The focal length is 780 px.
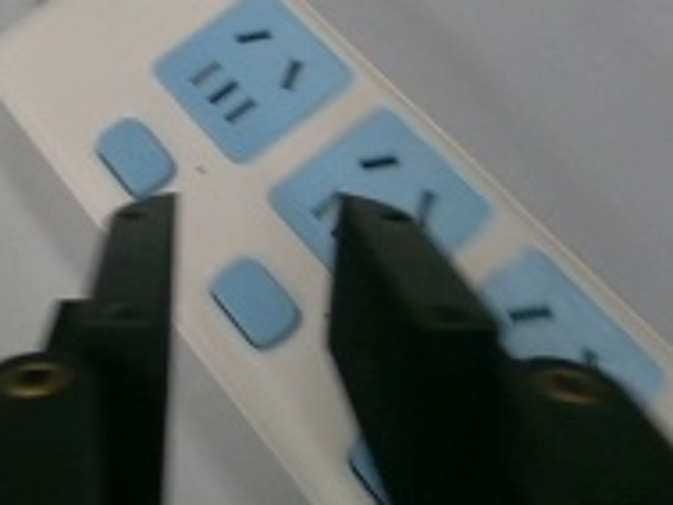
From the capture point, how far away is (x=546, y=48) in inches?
8.30

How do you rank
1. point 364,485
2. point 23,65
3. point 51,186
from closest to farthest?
point 364,485 < point 23,65 < point 51,186

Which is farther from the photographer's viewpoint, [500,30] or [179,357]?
[500,30]

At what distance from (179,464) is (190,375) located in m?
0.02

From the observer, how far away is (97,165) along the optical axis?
0.17 m

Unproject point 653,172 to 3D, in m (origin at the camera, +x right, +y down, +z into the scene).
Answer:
(0.073, -0.020, 0.201)

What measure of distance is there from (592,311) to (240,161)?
75 mm

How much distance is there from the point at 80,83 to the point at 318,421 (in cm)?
9.3

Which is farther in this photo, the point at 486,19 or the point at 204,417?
the point at 486,19

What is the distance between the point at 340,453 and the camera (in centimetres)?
15.0

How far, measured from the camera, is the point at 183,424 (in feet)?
0.58

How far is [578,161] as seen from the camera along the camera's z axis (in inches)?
7.92

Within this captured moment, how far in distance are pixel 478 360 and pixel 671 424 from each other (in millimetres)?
97

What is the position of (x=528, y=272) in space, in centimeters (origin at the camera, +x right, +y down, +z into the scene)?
(3.6, 0.3, 16.1)

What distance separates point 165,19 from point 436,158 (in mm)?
71

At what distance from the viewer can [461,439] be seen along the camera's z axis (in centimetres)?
7.3

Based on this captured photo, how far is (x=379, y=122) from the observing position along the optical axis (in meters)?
0.17

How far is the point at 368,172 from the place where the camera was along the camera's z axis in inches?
6.55

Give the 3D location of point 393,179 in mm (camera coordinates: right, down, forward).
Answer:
(11, -15, 166)

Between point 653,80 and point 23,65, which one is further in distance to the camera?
point 653,80

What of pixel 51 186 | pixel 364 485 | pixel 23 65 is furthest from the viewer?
pixel 51 186

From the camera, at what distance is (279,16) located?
17.8 centimetres

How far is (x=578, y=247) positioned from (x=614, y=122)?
34 millimetres
